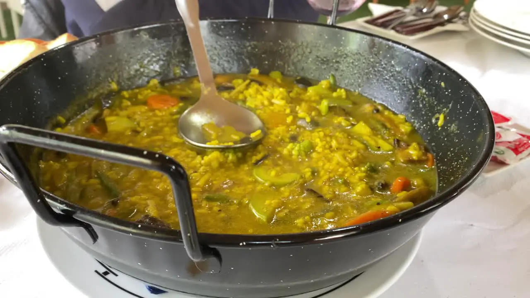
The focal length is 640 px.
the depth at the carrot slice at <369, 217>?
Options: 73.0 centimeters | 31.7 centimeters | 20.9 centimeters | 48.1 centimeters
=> 48.1 centimeters
